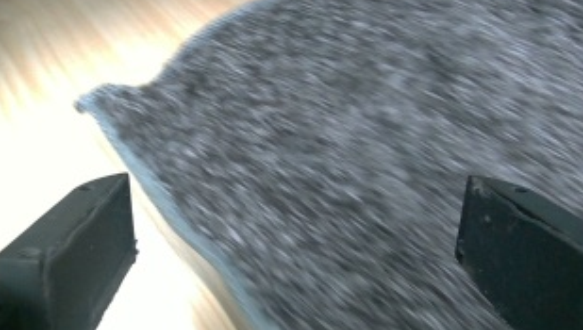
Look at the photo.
The camera is separated from the spot at pixel <131, 174> by 0.150 meters.
Between the spot at pixel <344, 202> and the spot at pixel <359, 87>, the one that lies farther from the camera is the spot at pixel <359, 87>.
The z-distance from the camera to the spot at pixel <440, 153> is 0.148 meters.
The spot at pixel <472, 70> lies at a distance from the spot at pixel <344, 202> of about 0.075 meters.
Looking through the camera, the spot at pixel <193, 270> is about 0.134 meters away.
The spot at pixel <549, 193> sits 0.139 meters from the camera.
Looking through the camera, the spot at pixel <472, 70> is about 0.164 meters away.
